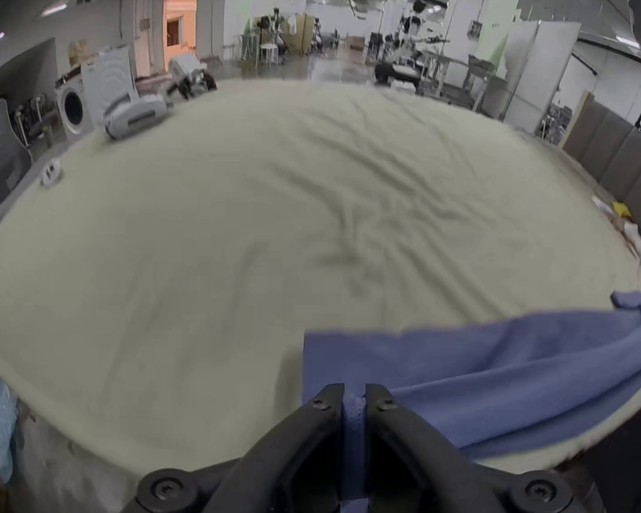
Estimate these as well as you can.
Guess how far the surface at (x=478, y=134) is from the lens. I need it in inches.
Looks like 23.8 in.
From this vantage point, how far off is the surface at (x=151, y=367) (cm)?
Around 15.9 cm.
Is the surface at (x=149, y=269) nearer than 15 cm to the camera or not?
no
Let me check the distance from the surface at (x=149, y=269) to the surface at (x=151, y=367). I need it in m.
Around 0.102 m.
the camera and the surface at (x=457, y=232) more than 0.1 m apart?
yes
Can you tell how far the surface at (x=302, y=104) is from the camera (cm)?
Looks like 58.6 cm.
